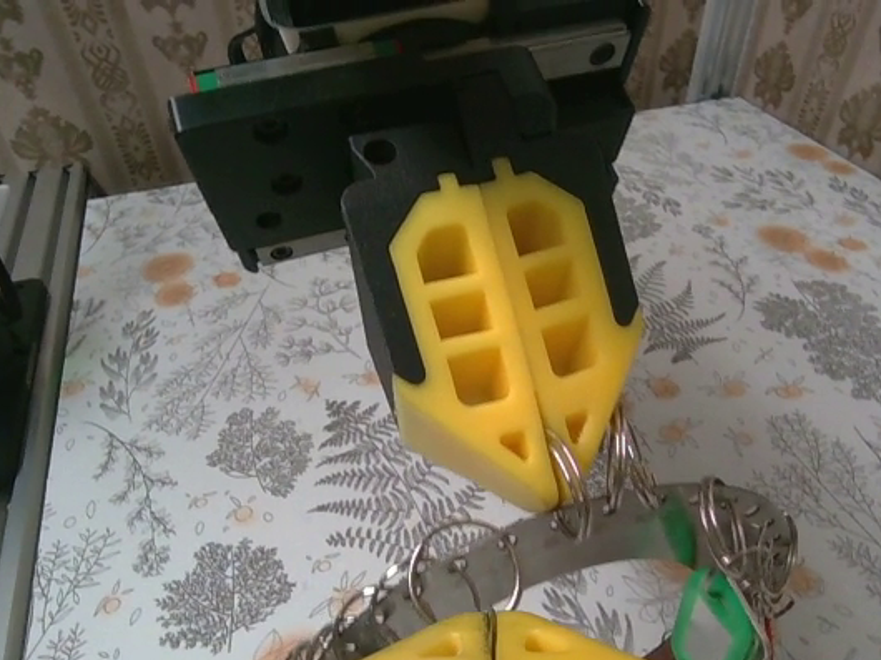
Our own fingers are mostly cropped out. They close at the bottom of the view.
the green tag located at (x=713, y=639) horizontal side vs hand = Right.
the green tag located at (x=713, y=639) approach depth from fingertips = 4.6cm.
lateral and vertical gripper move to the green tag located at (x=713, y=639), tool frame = Right: 5.4cm; down: 4.6cm.
